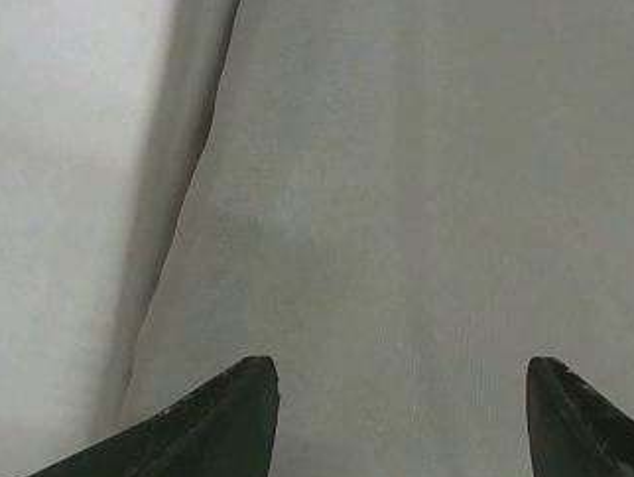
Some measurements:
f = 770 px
is the surface at column 443, row 221 closer than 0.5 m to the camera -> yes
From where this photo was taken, how far away is the surface at column 254, row 69? Round it. -> The camera is 0.23 m from the surface at column 254, row 69.
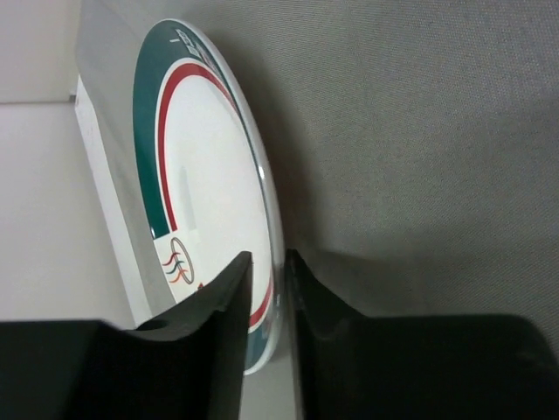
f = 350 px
is the surface at column 341, row 124 closer than 0.08 m to the camera -> no
From where this photo was taken, how far away is the surface at column 487, row 24? Round it. -> The camera is 0.08 m from the surface at column 487, row 24.
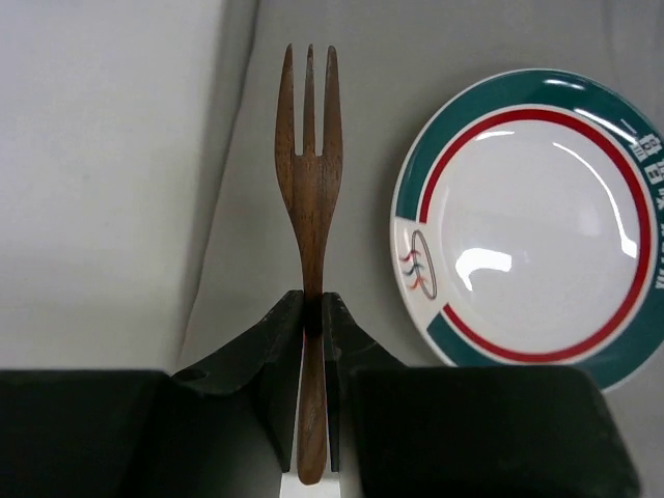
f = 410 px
is the surface at column 71, row 109 closer than 0.1 m to the camera -> no
From where this photo was taken, how far away is the surface at column 132, row 227? Round it. -> The camera is 0.23 m from the surface at column 132, row 227.
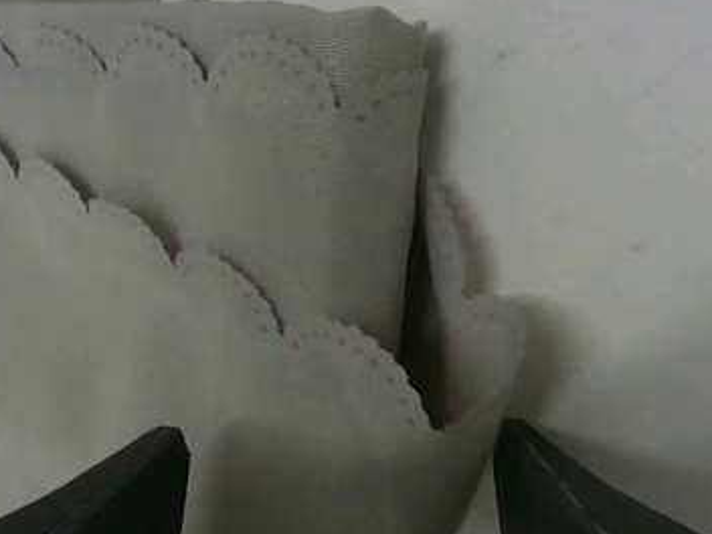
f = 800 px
is the surface at column 553, row 108 closer than 0.3 m to the camera -> yes
From where this photo was taken, how far away is the surface at column 112, row 179? Round it. -> The camera is 0.18 m from the surface at column 112, row 179.
